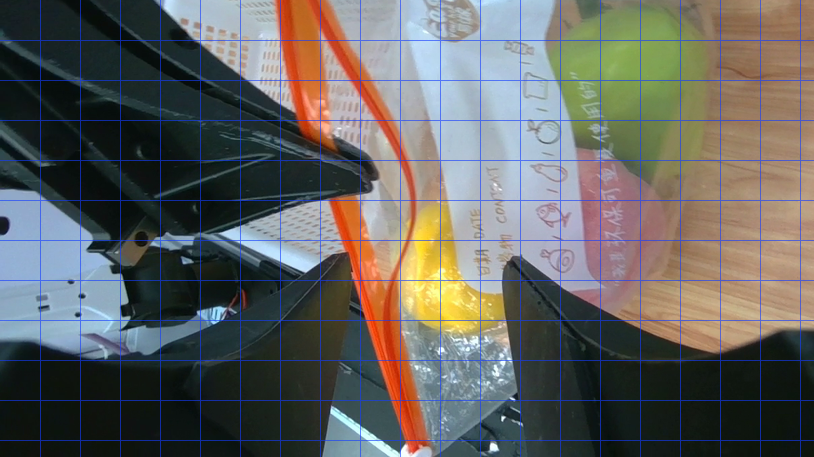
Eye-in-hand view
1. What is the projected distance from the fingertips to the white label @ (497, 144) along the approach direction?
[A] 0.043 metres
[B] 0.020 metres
A
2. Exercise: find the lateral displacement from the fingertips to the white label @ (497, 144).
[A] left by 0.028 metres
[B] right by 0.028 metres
B
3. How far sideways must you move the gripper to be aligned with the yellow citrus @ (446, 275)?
right by 0.010 metres
